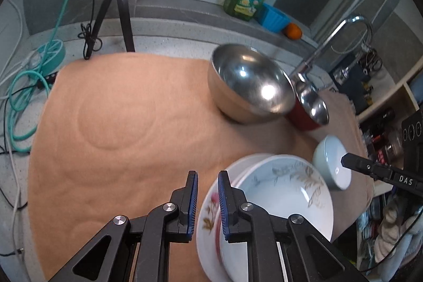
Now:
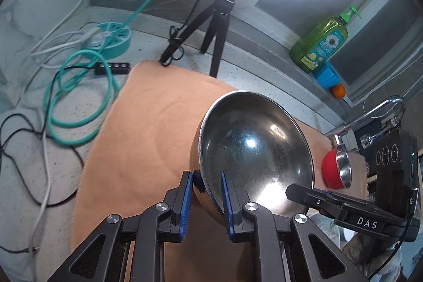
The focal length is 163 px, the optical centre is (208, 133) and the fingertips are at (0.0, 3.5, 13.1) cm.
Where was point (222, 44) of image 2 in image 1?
[128, 21]
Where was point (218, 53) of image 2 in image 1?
[127, 30]
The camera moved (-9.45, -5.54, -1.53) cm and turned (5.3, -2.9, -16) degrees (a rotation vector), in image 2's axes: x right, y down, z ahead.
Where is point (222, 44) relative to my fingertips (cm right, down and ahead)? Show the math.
Match in image 1: (128, 21)
Lens distortion: too large to triangulate
Estimated depth: about 24.3 cm
Right of the camera: about 2.5 cm
Down from the camera: about -14.9 cm
From the fingertips = (right, down, depth) - fingertips = (2.5, -14.9, 24.3) - (0.0, 3.5, 13.1) = (2.5, -18.4, 11.2) cm
Between the fingers? no
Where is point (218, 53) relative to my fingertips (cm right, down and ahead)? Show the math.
Match in image 1: (127, 30)
Lens distortion: too large to triangulate
Estimated depth: about 25.3 cm
Right of the camera: about 1.8 cm
Down from the camera: about -13.6 cm
From the fingertips = (right, down, depth) - fingertips = (1.8, -13.6, 25.3) - (0.0, 3.5, 13.1) = (1.8, -17.1, 12.2) cm
Between the fingers? no
